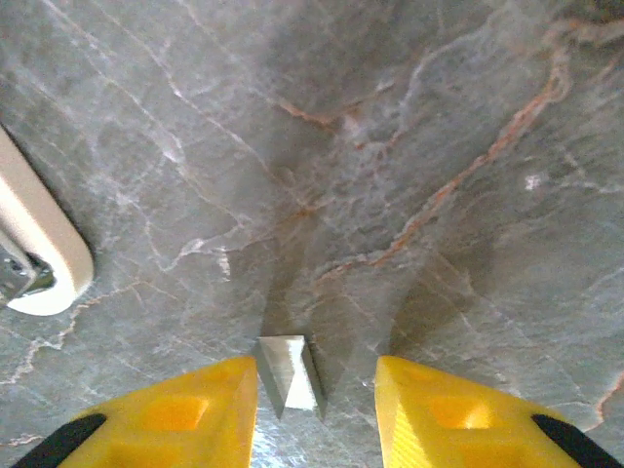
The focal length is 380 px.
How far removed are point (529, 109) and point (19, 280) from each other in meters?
0.104

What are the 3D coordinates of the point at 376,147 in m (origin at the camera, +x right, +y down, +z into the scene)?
(0.011, -0.015, 0.068)

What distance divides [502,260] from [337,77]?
0.156 feet

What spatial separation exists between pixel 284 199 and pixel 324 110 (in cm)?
1.9

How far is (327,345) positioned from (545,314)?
1.92 inches

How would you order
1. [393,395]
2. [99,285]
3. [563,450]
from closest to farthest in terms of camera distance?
[563,450] → [393,395] → [99,285]

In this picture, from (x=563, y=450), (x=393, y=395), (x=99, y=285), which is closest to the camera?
(x=563, y=450)

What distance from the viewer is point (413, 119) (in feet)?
0.214

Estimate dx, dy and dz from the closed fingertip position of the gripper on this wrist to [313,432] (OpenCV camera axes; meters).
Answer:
(-0.001, 0.024, 0.018)

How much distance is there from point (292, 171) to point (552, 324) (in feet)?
0.209

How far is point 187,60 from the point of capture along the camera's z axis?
0.217 feet

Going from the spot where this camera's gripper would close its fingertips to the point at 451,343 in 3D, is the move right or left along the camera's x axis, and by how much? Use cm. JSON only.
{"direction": "right", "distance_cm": 3.1}

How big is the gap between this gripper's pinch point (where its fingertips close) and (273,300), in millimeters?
22

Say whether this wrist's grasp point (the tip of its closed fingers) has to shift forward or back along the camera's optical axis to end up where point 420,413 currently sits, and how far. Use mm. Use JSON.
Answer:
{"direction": "back", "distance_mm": 28}

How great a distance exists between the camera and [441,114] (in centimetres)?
6.4

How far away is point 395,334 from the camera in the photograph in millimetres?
89

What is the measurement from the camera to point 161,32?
0.212 ft

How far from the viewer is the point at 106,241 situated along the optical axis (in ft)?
0.290

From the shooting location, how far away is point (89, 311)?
10.1 cm

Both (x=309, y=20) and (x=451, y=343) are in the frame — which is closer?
(x=309, y=20)

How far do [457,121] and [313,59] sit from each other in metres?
0.026

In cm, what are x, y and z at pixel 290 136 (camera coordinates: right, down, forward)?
(-0.5, -1.7, 7.0)

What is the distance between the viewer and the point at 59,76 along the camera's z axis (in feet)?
0.233

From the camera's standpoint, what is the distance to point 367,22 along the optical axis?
5.9cm

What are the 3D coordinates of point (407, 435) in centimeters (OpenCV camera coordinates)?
(1.6, 3.5, 6.5)

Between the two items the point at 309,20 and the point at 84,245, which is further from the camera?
the point at 84,245

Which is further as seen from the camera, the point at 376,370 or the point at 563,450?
the point at 376,370
